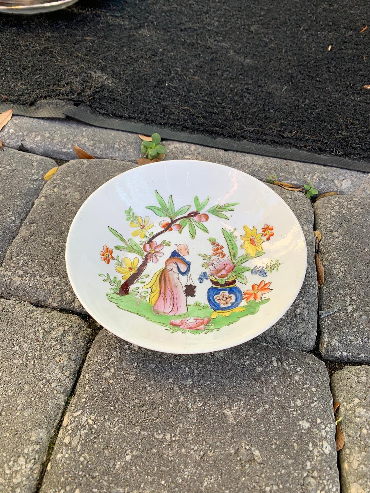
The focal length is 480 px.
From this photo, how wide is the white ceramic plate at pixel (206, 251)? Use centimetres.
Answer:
around 14.3cm
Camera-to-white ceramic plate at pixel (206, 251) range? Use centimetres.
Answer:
around 29.6cm
